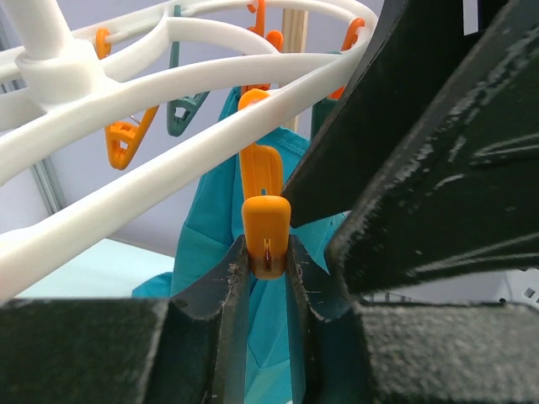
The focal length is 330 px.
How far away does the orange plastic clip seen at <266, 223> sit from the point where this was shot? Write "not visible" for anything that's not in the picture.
roughly 12.0 centimetres
